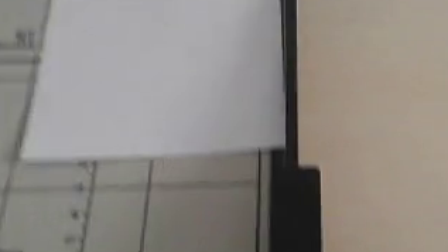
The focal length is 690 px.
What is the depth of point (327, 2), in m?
0.340
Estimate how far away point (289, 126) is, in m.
0.260
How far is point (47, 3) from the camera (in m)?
0.295
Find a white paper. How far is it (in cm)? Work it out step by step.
Pixel: (161, 58)
Opposite edges: (41, 59), (280, 45)
Span in pixels = sqrt((280 - 41)^2 + (59 - 45)^2) = 239 px
Actual span: about 9.5 cm
Depth = focal length * actual span / span in pixels = 690 * 9.5 / 239 = 27.4 cm
